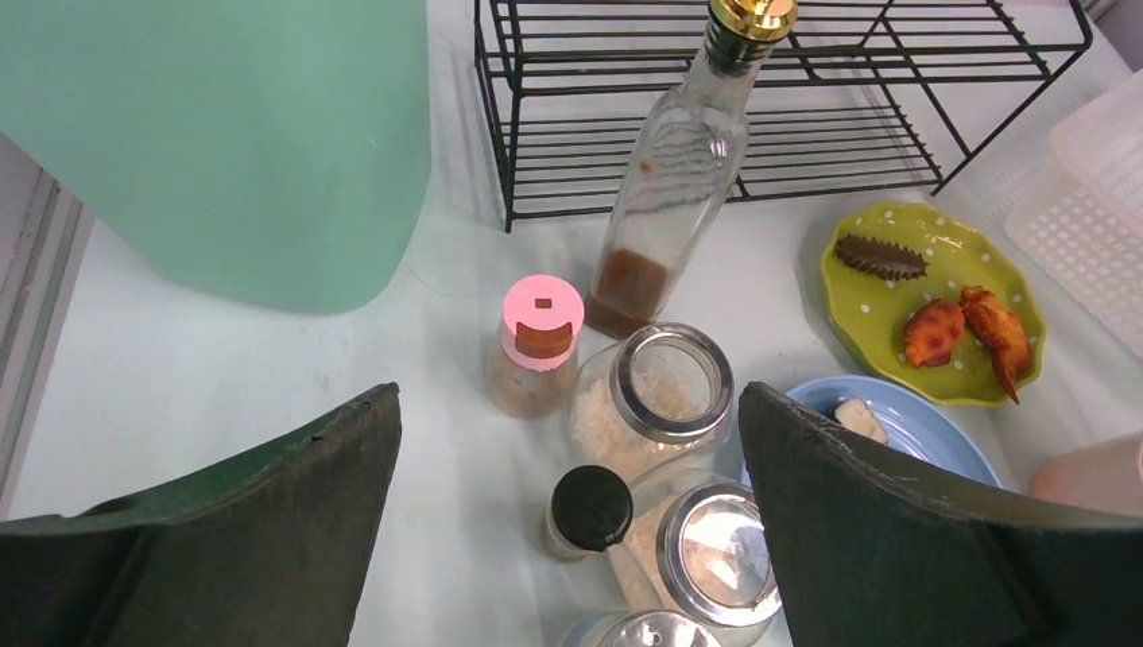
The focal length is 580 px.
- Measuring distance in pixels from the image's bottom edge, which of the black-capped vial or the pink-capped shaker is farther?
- the pink-capped shaker
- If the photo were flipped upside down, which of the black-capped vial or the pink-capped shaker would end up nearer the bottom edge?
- the pink-capped shaker
